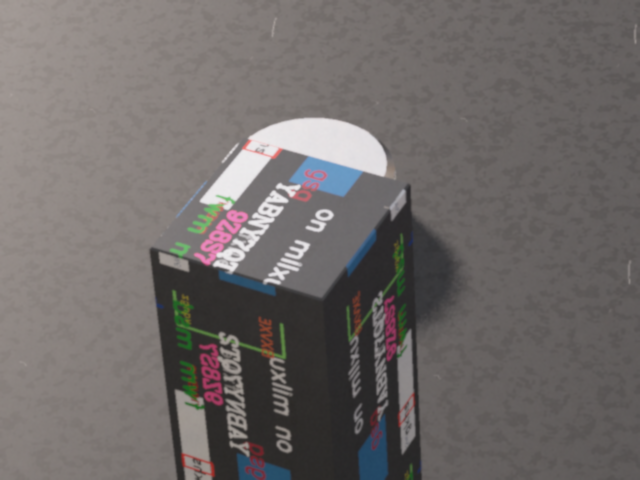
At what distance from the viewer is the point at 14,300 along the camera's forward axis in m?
1.314

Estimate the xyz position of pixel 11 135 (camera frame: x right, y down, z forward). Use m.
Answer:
(-0.162, -0.055, 1.416)

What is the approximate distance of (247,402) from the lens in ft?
3.446

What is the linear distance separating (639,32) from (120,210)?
0.306 m

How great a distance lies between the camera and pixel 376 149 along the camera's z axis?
1334mm

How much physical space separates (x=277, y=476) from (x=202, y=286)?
95mm

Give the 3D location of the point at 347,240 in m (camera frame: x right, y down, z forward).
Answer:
(0.010, 0.000, 1.019)

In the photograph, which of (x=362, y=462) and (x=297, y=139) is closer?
(x=362, y=462)

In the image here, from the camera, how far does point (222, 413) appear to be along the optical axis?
106.2cm

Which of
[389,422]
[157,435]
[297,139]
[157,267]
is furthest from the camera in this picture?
[297,139]

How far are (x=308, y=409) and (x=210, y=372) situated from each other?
0.141ft

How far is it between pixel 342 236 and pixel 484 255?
0.310m

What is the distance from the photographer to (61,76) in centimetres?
145.4

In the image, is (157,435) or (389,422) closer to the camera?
(389,422)

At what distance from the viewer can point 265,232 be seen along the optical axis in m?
1.025

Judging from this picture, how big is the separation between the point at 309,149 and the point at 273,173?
286 mm

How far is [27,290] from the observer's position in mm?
1320

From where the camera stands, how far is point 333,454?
3.430 feet

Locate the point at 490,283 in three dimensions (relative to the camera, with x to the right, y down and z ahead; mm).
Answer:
(83, 21, 1306)

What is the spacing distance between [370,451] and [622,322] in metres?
0.237

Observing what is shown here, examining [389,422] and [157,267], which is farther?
[389,422]

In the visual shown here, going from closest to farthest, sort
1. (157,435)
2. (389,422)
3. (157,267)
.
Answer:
(157,267), (389,422), (157,435)

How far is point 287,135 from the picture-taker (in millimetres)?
1346
